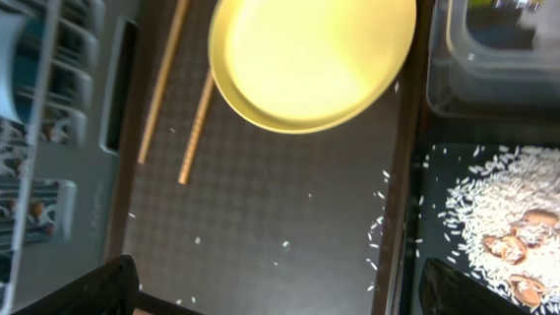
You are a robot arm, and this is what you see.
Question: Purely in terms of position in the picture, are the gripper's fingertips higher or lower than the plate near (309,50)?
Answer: The gripper's fingertips are lower in the picture.

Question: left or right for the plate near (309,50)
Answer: Right.

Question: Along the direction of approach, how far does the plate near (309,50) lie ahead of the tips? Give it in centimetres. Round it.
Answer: Estimated 24 cm.

